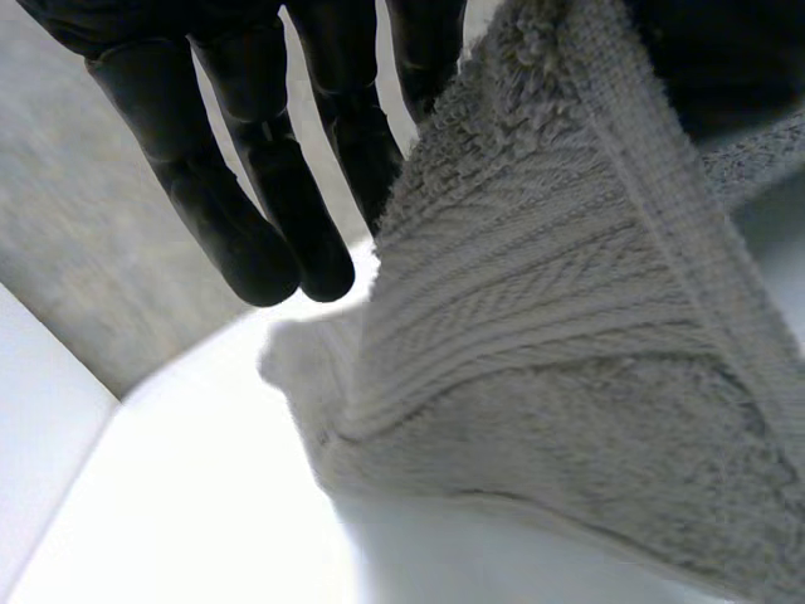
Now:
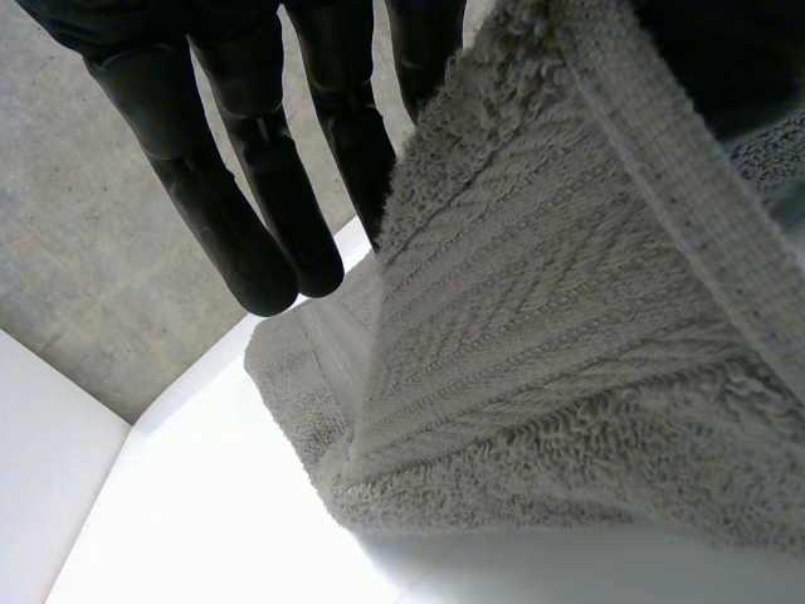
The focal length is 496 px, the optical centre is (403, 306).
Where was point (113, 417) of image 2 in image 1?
[103, 389]
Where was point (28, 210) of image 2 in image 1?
[50, 172]
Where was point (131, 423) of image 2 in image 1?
[119, 398]
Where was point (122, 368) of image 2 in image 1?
[119, 342]
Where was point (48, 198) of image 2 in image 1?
[73, 163]
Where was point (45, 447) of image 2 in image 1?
[34, 417]
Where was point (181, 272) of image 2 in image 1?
[194, 257]
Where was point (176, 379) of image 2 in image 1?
[171, 361]
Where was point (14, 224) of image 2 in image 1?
[34, 184]
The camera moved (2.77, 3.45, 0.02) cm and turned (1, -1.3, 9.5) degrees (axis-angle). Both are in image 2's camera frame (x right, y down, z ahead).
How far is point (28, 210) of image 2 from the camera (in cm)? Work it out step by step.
Same point in image 1: (50, 172)
Lens distortion: small
Corrected for the turn = (50, 172) rotated by (-1, 1.3, -9.5) degrees = (52, 241)
Parallax in y = 241 - 210 = 31 px
Pixels from centre = 241 - 306 = -65 px
Depth = (focal length * move down - pixels from centre * move ahead) / parallax = (496 * 3.45 - (-65) * 0.02) / 31 = (1711.2 - (-1.3)) / 31 = 1712.5 / 31 = 55.2 cm
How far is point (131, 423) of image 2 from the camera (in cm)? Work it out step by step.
Same point in image 1: (119, 398)
Lens distortion: small
Corrected for the turn = (119, 398) rotated by (-1, 1.3, -9.5) degrees = (152, 450)
Parallax in y = 450 - 423 = 27 px
Pixels from centre = 450 - 306 = 144 px
Depth = (focal length * move down - pixels from centre * move ahead) / parallax = (496 * 3.45 - 144 * 0.02) / 27 = (1711.2 - 2.88) / 27 = 1708.32 / 27 = 63.3 cm
